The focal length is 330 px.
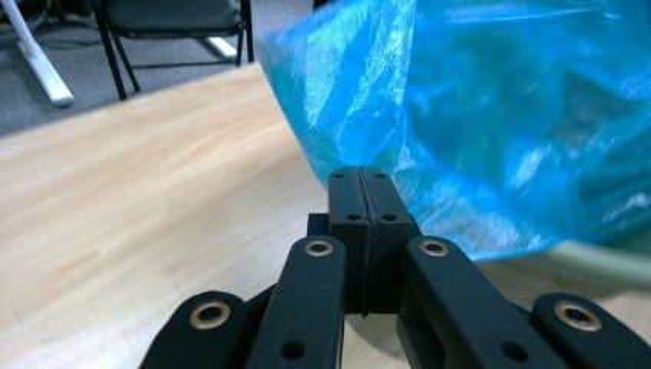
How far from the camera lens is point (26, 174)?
33.0 centimetres

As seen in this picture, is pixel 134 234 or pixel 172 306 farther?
pixel 134 234

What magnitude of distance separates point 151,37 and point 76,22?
3.637ft

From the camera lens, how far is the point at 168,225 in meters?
0.316

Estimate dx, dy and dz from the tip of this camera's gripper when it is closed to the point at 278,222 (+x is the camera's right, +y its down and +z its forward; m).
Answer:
(-0.057, 0.030, 0.223)

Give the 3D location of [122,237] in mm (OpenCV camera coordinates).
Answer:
(-185, 48, 301)

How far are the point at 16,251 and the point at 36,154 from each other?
0.122 metres

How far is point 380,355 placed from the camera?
0.264 metres

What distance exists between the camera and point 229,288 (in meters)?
0.284

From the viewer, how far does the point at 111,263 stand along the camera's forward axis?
284 mm

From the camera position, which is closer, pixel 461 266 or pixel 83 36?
pixel 461 266

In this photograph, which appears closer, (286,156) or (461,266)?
(461,266)

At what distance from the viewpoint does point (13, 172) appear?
0.330 meters

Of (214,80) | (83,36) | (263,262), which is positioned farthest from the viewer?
(83,36)

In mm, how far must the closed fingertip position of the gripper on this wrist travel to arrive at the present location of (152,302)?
231

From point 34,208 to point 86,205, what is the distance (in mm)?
42

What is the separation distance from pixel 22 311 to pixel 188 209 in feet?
0.463

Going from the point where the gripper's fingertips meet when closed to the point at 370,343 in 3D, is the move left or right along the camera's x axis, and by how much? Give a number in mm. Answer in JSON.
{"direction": "right", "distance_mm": 27}

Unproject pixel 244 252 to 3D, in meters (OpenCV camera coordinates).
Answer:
(-0.075, 0.063, 0.308)

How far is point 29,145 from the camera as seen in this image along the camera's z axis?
1.169ft

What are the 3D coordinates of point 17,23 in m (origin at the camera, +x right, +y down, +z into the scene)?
(-1.204, -0.629, 1.301)

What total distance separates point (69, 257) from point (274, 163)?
211mm

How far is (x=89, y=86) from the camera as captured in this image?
138.5 centimetres

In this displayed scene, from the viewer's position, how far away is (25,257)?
0.906 ft

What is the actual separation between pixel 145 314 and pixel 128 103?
28.6 cm

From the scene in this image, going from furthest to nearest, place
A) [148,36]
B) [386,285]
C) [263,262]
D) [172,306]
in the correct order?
[148,36] → [263,262] → [172,306] → [386,285]

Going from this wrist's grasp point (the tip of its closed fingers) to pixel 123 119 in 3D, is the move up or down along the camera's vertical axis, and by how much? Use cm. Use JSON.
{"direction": "up", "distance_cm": 8.8}
